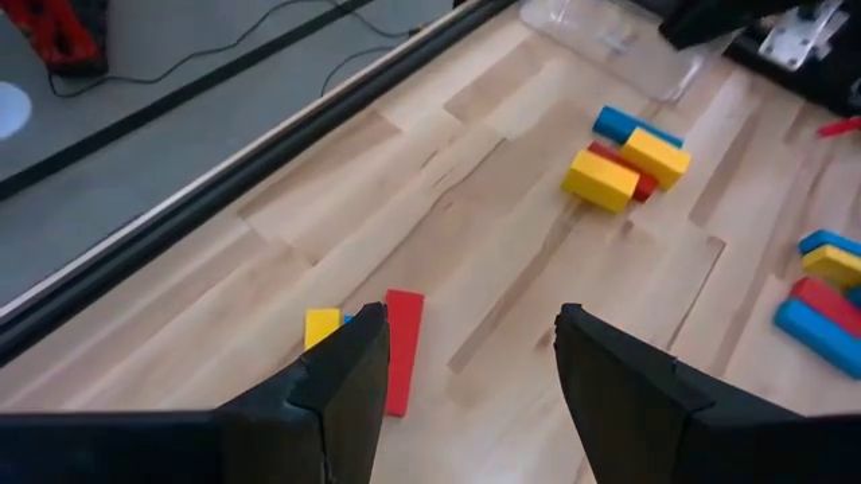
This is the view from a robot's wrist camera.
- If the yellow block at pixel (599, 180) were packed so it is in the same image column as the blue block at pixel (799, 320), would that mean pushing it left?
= no
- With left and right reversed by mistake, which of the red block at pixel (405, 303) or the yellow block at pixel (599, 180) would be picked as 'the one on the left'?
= the yellow block
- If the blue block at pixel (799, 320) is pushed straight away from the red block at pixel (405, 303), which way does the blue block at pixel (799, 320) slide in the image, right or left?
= right
